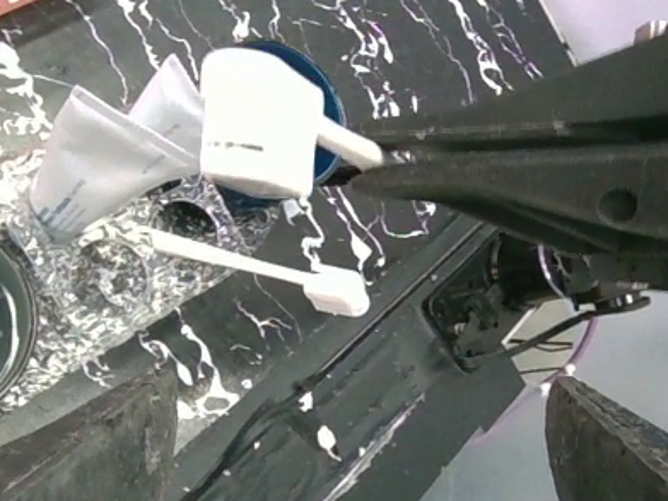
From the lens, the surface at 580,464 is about 120 mm away.
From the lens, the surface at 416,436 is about 537 mm away.
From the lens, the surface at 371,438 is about 516 mm away.
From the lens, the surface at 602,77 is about 171 mm away.
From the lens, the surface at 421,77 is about 619 mm away.
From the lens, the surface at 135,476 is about 122 mm away.
